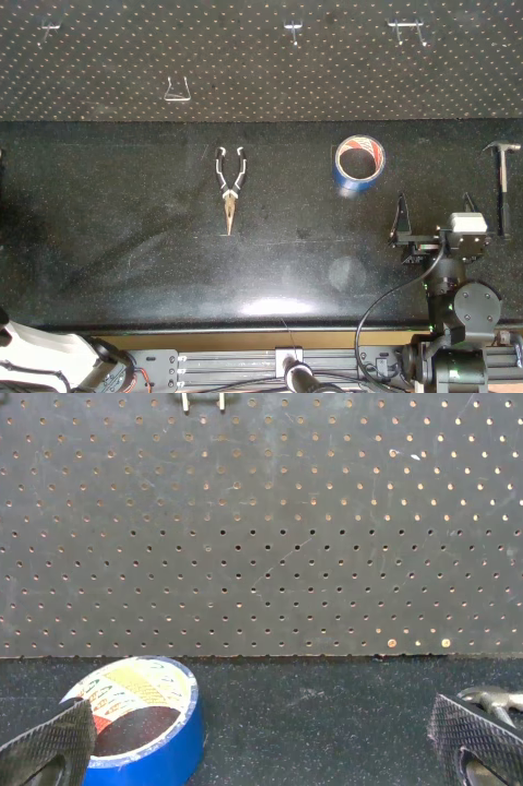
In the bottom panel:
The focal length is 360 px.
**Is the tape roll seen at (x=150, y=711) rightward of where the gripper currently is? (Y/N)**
N

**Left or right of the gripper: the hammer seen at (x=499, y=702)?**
right

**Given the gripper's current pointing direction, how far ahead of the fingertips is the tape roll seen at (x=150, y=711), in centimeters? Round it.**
12 cm

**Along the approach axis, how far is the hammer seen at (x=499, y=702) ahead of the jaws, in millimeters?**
130 mm

